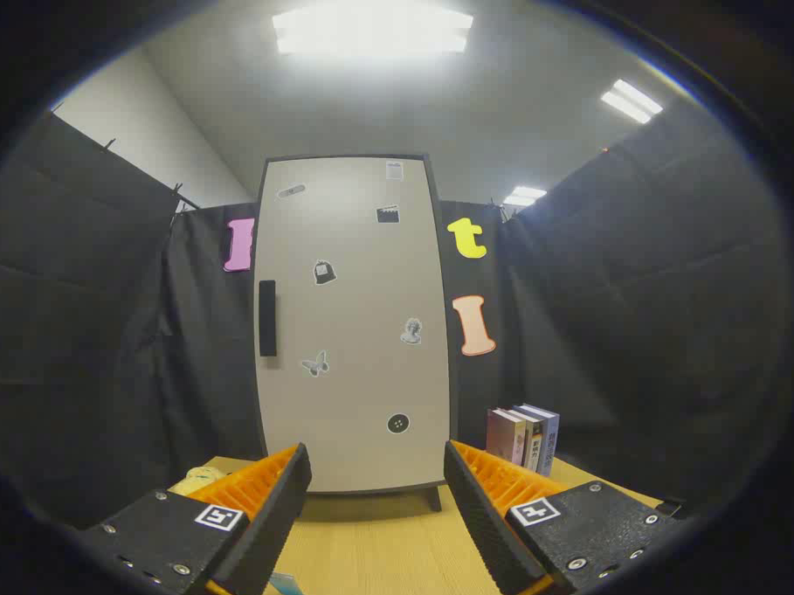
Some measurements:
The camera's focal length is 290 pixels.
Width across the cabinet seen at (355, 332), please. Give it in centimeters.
33.8 centimeters

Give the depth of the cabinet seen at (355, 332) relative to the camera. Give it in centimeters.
49.2 centimeters

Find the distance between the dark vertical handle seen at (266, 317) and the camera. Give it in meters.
0.471 meters

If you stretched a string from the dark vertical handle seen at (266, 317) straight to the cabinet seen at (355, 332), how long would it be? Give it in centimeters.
15.8 centimeters

